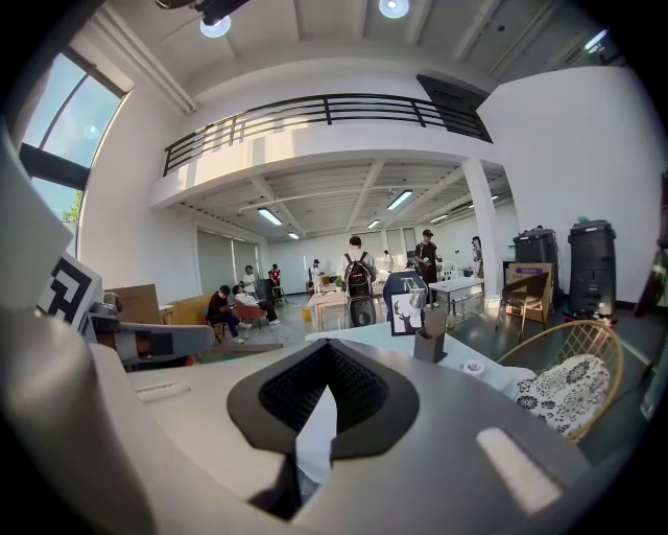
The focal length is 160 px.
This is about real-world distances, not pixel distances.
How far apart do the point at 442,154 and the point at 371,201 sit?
7.619 ft

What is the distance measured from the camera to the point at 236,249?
4.46 meters

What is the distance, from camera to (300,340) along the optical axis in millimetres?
2590

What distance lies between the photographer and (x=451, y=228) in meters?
4.17

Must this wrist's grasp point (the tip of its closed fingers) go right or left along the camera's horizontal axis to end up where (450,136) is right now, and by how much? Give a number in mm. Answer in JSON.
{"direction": "right", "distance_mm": 1740}

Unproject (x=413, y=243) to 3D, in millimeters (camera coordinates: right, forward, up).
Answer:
(2589, 4741, 606)

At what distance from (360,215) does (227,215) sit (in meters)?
3.69

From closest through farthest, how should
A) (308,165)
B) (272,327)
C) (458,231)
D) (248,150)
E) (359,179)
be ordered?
(248,150) → (308,165) → (359,179) → (272,327) → (458,231)

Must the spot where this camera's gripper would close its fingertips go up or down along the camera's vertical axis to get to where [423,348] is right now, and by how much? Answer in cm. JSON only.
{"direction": "down", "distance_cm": 22.0}

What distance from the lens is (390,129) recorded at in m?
1.64

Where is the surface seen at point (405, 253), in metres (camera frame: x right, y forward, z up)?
(2.265, 4.700, 0.297)

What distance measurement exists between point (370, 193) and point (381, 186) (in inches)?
19.63

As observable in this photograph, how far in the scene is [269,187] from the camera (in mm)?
2578

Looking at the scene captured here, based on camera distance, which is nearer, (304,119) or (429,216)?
(304,119)

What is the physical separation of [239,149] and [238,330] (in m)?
3.34

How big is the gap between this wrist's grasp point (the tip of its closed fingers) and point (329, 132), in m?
2.28

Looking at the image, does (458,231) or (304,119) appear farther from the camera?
(458,231)

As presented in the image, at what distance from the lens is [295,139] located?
64.68 inches

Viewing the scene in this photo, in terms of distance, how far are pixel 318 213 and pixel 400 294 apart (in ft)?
13.46

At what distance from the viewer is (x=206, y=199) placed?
8.167ft

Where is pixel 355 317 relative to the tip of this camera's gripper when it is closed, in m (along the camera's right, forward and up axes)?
(0.278, 1.761, -0.613)

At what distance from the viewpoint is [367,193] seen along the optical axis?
11.328 feet

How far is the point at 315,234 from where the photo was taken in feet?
15.90

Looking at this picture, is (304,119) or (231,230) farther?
(231,230)

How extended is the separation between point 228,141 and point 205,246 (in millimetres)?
2599

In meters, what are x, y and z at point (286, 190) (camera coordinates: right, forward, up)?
(-0.927, 2.908, 1.430)

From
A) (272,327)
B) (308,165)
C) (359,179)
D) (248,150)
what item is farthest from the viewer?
(272,327)
